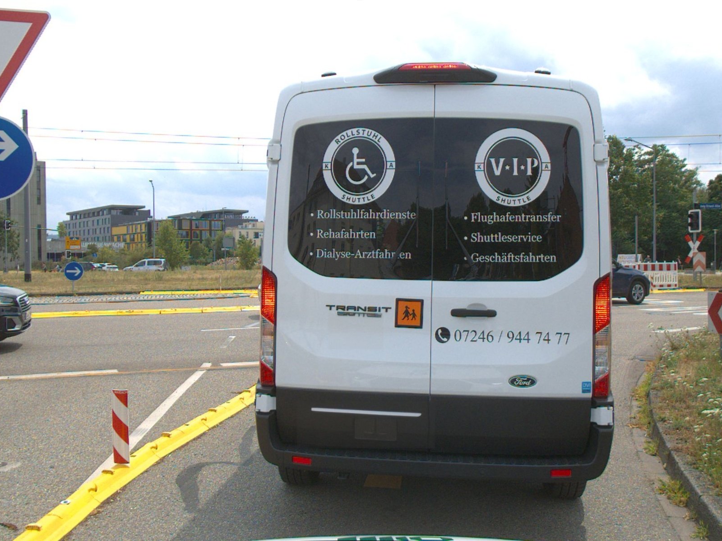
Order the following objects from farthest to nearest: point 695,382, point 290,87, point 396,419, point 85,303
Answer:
1. point 85,303
2. point 695,382
3. point 290,87
4. point 396,419

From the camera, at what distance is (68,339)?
13.0 metres

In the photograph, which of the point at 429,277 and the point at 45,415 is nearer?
the point at 429,277

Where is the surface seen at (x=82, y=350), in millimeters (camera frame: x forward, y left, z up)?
(11566, 4430, -1209)

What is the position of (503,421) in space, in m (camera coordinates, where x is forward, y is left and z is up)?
(3.74, -0.73, -0.73)

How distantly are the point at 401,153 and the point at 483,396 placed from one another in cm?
133

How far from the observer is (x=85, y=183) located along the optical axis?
539cm

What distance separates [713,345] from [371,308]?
8.48m

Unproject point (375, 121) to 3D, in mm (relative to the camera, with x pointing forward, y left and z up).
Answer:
(3921, -76, 764)

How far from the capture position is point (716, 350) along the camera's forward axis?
942cm

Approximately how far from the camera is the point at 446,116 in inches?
151

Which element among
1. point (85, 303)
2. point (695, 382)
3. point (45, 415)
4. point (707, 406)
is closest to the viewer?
point (707, 406)

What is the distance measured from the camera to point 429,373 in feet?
12.5

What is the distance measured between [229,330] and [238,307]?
4.54 meters

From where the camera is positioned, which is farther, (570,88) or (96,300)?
(96,300)

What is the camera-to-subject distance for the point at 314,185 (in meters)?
3.93

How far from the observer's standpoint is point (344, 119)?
13.1ft

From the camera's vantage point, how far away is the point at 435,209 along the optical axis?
12.5 feet

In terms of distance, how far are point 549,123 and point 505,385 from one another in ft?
4.33

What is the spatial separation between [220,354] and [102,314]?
731 cm

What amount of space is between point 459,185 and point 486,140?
0.97 ft

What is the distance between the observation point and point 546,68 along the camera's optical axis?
3.93 meters

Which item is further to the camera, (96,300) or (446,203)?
(96,300)
